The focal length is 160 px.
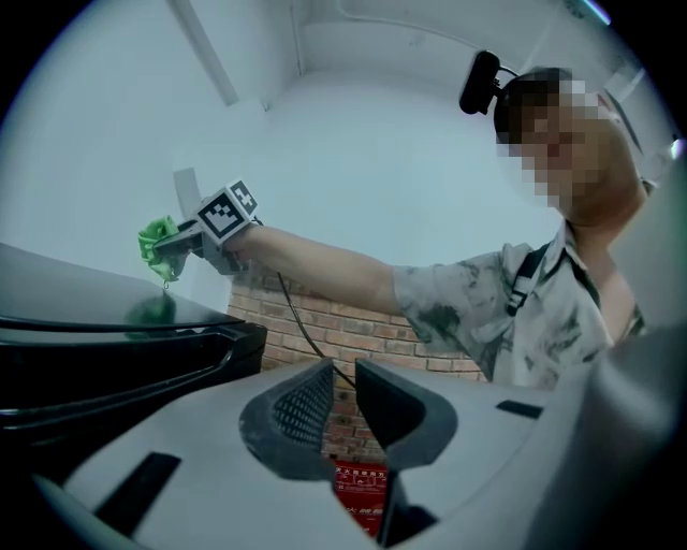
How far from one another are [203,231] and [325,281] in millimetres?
207

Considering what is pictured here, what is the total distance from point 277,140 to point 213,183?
39.4 cm

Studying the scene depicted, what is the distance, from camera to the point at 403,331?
0.606m

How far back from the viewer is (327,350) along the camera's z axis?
1.978ft

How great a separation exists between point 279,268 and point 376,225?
393 mm

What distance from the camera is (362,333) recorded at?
2.004 ft

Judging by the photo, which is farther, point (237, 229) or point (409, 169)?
point (409, 169)

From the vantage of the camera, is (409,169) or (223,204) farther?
(409,169)

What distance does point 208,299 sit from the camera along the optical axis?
1.815 ft

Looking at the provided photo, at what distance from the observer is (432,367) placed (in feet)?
1.879

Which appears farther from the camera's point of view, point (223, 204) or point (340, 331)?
point (340, 331)

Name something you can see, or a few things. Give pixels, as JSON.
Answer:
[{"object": "cloth", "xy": [152, 233]}]

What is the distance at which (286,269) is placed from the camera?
0.253m

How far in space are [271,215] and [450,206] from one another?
69.9cm

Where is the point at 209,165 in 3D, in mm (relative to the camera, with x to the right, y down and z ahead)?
(-541, -441, 465)

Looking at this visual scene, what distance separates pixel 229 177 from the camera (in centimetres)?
56.5

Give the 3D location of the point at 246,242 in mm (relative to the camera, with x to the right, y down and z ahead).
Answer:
(-165, -56, 246)

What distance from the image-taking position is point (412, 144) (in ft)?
2.013
